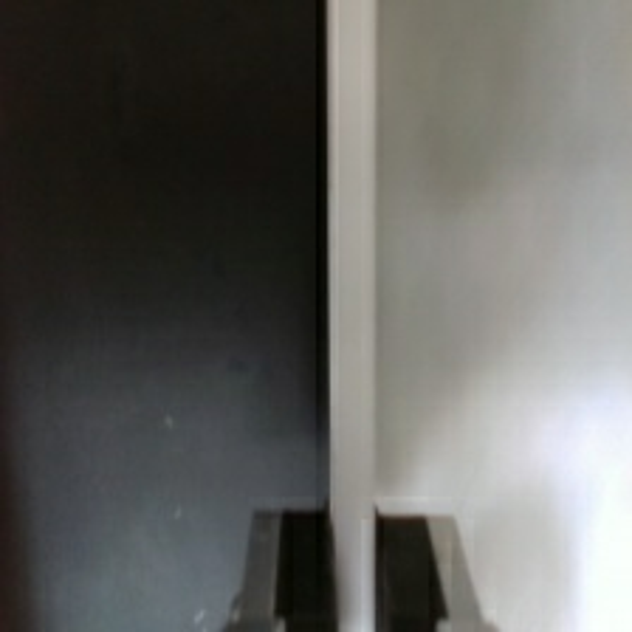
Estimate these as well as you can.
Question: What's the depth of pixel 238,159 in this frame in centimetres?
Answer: 10.2

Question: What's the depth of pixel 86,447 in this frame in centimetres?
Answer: 10.8

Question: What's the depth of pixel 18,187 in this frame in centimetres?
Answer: 10.2

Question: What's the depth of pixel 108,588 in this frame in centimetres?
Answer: 11.1

